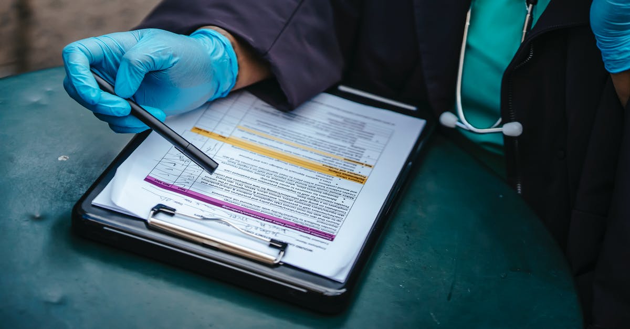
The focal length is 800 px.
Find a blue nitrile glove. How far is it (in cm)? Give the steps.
Location: (148, 72)
Edge pixels: (64, 80), (237, 65)
Size in the image = √((237 - 64)² + (80 - 65)²) = 174 px
Real size ≈ 13.8 cm
Distance from the camera = focal length · real size / size in the image = 800 · 13.8 / 174 = 63.4 cm
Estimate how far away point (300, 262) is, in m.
0.54
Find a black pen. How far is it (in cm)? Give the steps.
Location: (164, 131)
Edge pixels: (92, 73), (214, 170)
Size in the image = √((214 - 92)² + (170 - 73)²) = 156 px
Real size ≈ 11.5 cm
Distance from the camera = focal length · real size / size in the image = 800 · 11.5 / 156 = 59.0 cm
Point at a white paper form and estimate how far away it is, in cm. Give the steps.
Location: (274, 175)
Edge pixels: (95, 198), (398, 172)
Size in the image = √((398 - 95)² + (198 - 172)²) = 304 px
Real size ≈ 23.1 cm
Distance from the camera = focal length · real size / size in the image = 800 · 23.1 / 304 = 60.8 cm
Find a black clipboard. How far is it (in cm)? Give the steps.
Location: (235, 265)
Edge pixels: (79, 234), (384, 227)
Size in the image = √((384 - 79)² + (234 - 227)²) = 305 px
Real size ≈ 20.8 cm
Distance from the camera = focal length · real size / size in the image = 800 · 20.8 / 305 = 54.6 cm
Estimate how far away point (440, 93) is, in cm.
71.3
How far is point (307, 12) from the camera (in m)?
0.72
